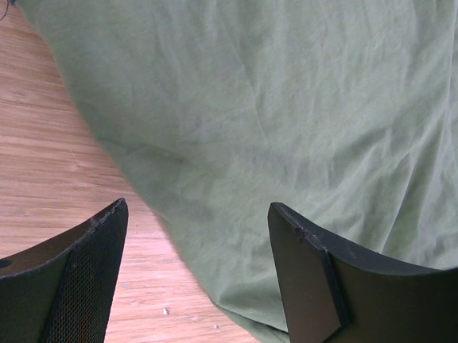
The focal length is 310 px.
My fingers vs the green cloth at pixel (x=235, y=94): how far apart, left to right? right by 2.3 cm
